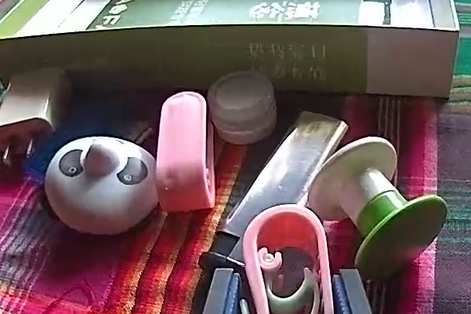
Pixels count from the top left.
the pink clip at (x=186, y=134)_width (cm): 2.0
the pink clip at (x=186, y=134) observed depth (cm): 17.2
